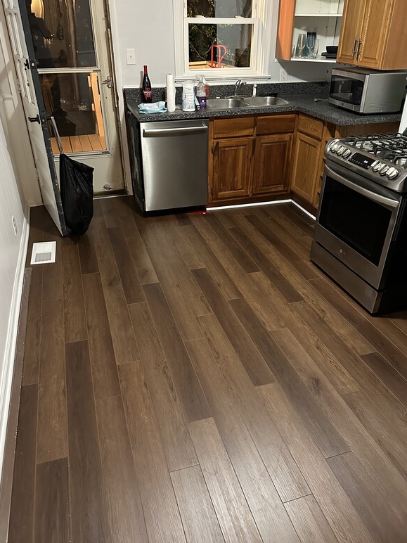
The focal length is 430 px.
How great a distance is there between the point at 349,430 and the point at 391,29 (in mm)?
2712

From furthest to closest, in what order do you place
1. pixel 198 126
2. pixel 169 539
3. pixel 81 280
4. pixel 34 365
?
pixel 198 126
pixel 81 280
pixel 34 365
pixel 169 539

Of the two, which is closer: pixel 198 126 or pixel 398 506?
pixel 398 506

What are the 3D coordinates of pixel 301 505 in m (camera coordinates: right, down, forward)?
(0.37, 0.88, 1.63)

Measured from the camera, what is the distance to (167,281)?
2944mm

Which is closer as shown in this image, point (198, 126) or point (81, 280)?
point (81, 280)

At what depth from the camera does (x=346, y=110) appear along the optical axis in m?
3.48

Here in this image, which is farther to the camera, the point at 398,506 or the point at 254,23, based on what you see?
the point at 254,23

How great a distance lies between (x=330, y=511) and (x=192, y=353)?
39.9 inches

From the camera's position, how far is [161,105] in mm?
3574

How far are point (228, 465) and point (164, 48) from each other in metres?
3.39

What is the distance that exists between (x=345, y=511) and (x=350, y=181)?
1.79m

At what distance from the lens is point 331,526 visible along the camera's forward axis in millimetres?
1562

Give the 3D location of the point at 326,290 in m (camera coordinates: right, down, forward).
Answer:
(0.83, 0.12, 2.89)

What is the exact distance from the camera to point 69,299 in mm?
2761

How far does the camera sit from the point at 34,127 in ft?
10.6

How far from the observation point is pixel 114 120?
3983mm

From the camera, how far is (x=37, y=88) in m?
2.86

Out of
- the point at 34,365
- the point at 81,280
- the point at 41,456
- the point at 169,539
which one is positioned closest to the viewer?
the point at 169,539

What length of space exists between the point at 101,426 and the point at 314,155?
2.75m

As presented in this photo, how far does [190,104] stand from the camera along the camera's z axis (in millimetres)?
3590

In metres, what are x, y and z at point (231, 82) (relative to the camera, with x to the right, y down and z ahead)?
(0.27, -1.79, 4.07)

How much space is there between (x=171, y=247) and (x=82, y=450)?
5.94 ft
